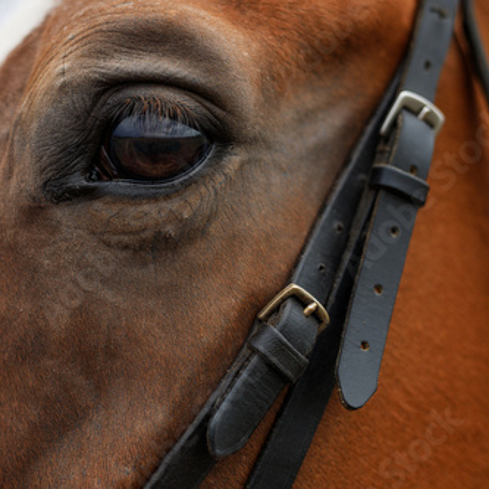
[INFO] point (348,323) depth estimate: 13in
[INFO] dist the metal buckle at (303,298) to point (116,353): 3in
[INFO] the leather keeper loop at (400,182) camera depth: 13in
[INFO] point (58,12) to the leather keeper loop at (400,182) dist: 6in
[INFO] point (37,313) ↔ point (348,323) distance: 4in
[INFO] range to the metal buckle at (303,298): 12in
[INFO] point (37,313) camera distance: 12in
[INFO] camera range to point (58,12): 13in
